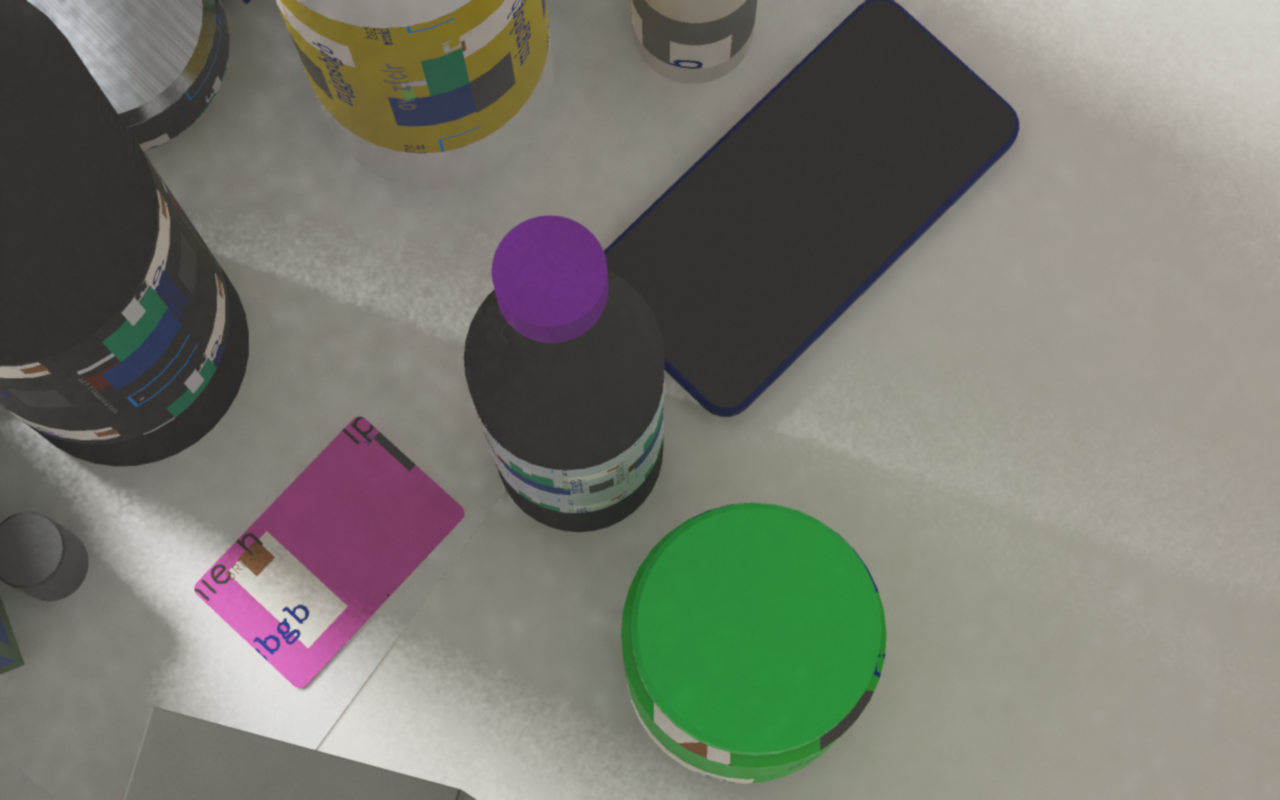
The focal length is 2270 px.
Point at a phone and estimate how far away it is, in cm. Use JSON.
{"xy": [809, 202], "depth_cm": 82.3}
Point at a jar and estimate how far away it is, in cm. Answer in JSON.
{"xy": [751, 641], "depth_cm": 68.5}
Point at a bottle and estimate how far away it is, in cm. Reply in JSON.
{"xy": [567, 378], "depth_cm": 63.6}
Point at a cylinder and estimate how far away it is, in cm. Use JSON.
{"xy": [41, 557], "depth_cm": 77.0}
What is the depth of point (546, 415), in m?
0.653
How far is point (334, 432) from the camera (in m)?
0.814
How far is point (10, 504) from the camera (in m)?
0.809
